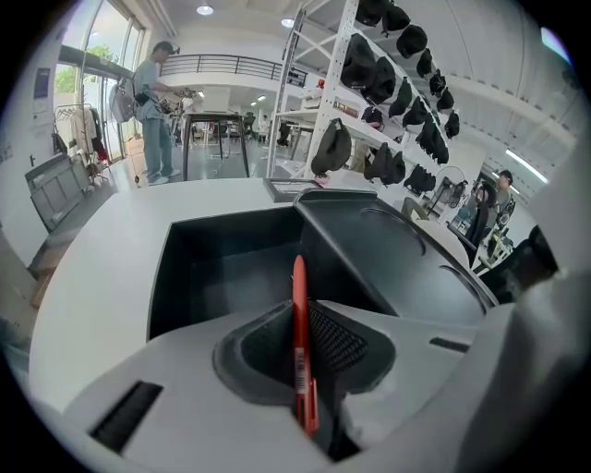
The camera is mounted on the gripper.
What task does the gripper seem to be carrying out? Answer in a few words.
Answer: Picking or placing a pen
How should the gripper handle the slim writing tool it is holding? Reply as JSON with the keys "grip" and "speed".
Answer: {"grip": "gentle but firm", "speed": "slow"}
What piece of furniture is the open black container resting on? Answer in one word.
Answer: Table
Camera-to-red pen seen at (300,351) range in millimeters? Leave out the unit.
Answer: 86
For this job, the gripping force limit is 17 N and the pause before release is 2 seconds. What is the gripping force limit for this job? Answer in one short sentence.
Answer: The gripping force limit is 17 N.
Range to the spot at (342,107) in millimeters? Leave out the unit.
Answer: 468
